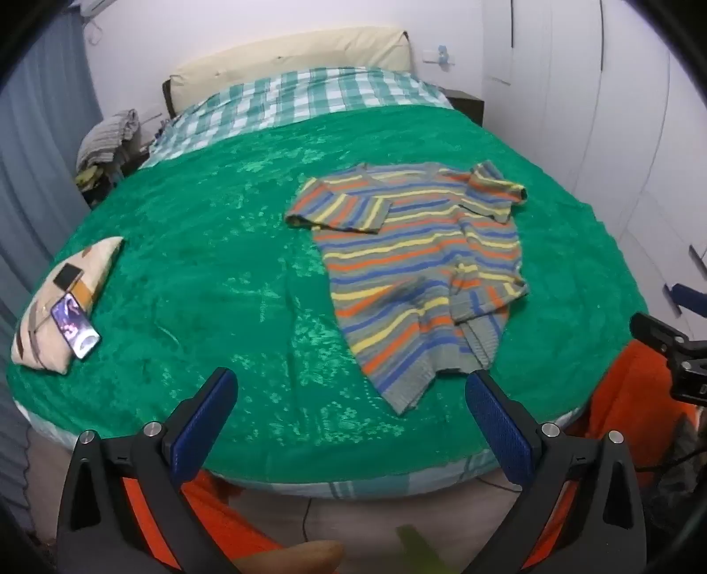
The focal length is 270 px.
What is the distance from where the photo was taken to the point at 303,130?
89.3 centimetres

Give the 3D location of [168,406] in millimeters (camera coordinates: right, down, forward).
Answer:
(-236, 147, 272)

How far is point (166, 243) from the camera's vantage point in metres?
0.499

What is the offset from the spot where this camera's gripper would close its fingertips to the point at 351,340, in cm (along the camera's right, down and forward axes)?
(0.1, 2.1, 18.8)

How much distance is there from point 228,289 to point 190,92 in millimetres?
1823

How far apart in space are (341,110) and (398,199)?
86.0cm

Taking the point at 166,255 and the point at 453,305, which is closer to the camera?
the point at 453,305

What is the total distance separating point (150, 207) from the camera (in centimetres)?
64.3

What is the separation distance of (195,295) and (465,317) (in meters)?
0.400

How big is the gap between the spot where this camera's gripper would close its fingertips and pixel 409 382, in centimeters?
16.8

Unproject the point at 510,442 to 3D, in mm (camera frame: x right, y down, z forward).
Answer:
(52, 49, 68)

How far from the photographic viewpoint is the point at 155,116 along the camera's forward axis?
4.576 ft

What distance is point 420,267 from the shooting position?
0.383 meters

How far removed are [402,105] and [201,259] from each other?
3.635 ft

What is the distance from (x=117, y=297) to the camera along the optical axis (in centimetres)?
41.1

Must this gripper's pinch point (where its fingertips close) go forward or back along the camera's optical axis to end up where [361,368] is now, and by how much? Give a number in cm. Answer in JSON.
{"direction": "forward", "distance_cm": 16.7}

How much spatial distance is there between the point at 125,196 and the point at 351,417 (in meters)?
1.197

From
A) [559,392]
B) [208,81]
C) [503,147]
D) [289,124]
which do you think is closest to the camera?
[559,392]

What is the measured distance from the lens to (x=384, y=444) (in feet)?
0.841

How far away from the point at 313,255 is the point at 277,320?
12.6cm

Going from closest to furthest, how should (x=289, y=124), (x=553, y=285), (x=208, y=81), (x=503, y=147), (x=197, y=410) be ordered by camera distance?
(x=197, y=410) → (x=553, y=285) → (x=503, y=147) → (x=289, y=124) → (x=208, y=81)

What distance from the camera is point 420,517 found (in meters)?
0.499

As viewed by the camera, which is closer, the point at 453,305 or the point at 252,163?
the point at 453,305

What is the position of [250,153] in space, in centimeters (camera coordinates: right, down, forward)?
(-33.5, -46.7, 78.0)

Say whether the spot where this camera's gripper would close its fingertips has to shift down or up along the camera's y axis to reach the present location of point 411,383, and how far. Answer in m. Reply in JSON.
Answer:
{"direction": "down", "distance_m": 0.061}

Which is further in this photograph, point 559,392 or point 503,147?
point 503,147

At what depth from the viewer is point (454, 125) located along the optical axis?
0.810 meters
